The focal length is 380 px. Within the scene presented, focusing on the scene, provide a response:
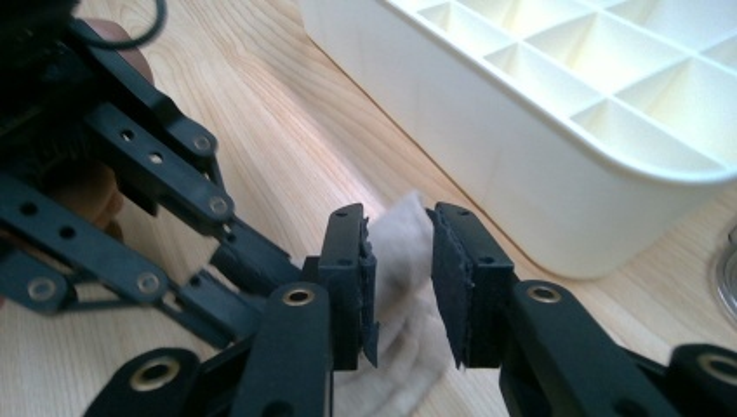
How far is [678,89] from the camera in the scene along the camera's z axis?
198 millimetres

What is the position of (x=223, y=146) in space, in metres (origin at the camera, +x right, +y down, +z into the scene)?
(-0.088, -0.037, 0.229)

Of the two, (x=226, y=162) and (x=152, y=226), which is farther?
(x=226, y=162)

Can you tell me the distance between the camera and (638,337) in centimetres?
15.3

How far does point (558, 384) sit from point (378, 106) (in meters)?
0.220

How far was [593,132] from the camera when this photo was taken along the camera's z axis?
0.589 feet

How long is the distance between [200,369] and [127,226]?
0.172 m

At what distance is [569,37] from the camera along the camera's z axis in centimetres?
22.4

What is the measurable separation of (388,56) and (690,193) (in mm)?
143

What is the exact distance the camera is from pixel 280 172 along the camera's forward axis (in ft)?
0.703

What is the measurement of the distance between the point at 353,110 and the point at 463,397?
17.7 cm

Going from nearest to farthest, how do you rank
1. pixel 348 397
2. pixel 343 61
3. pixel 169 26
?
pixel 348 397 < pixel 343 61 < pixel 169 26

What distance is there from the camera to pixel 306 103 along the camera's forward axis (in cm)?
25.2

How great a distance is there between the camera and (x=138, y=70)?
0.125m

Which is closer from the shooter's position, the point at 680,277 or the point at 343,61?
the point at 680,277

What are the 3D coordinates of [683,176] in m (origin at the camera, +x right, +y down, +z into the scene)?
(0.088, -0.009, 0.104)

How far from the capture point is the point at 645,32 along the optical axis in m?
0.203

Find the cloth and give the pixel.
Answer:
(395, 261)
